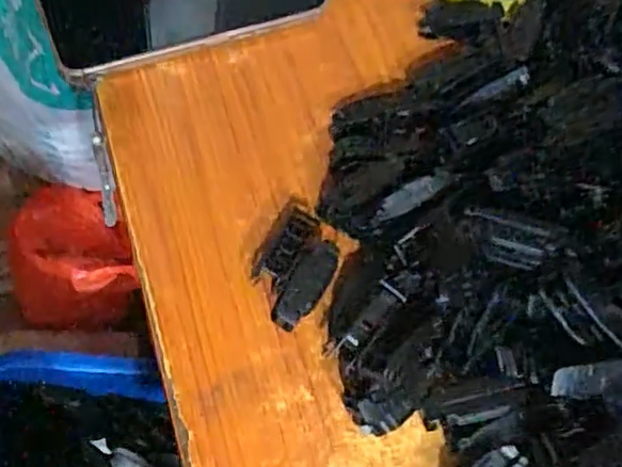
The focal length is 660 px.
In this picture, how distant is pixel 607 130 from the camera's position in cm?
35.0

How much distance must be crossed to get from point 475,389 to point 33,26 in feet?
1.467

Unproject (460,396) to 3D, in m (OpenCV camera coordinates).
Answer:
(0.068, 0.078, 0.323)

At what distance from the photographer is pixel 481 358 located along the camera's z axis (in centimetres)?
32.5

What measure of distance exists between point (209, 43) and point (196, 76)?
0.021m

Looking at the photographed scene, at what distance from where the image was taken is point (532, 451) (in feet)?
1.022

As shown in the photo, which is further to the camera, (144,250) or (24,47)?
(24,47)

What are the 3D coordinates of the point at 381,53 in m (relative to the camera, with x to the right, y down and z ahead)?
(0.040, -0.109, 0.429)

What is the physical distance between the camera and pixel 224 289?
0.340 m

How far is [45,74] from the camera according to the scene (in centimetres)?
57.0

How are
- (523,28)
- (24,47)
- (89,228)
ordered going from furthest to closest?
1. (89,228)
2. (24,47)
3. (523,28)

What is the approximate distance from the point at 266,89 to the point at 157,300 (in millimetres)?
149

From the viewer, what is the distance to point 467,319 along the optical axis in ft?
1.068

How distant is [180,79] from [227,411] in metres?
0.196

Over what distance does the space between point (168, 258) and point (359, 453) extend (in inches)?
5.41

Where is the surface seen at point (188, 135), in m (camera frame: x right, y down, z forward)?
(-0.072, -0.056, 0.377)

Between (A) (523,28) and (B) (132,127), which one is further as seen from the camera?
(A) (523,28)

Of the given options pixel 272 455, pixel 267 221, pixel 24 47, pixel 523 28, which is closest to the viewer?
pixel 272 455

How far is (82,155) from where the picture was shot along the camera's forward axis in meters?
0.729

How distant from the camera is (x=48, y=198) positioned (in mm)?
826

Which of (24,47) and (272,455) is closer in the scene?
(272,455)

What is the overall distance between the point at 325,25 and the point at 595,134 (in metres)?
0.170

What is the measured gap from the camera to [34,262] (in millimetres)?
747
